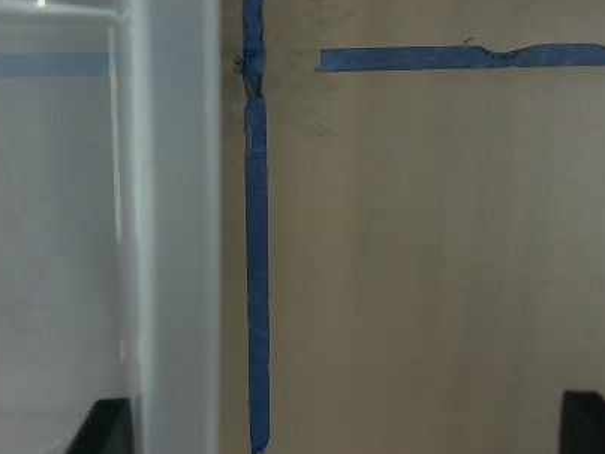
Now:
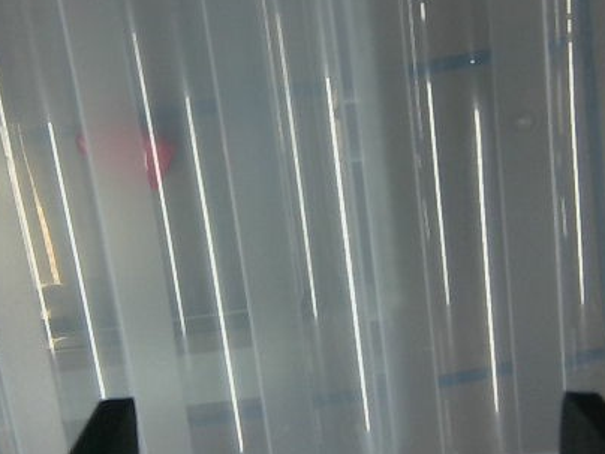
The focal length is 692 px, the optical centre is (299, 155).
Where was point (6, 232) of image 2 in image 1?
out of view
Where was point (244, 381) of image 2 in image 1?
out of view
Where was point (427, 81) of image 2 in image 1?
out of view
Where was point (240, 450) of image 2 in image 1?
out of view
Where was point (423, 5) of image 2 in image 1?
out of view
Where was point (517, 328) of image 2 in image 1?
out of view
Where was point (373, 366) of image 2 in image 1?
out of view
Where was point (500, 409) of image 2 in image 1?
out of view
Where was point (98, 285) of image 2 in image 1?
out of view
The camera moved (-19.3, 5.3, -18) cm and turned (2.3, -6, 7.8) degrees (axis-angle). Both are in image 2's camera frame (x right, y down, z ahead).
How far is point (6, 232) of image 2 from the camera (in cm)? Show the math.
Match in image 1: out of view, so can't triangulate
Depth by eye ~ 33.0 cm
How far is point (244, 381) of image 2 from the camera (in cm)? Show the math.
Match in image 1: out of view, so can't triangulate
Depth by eye ~ 34.4 cm
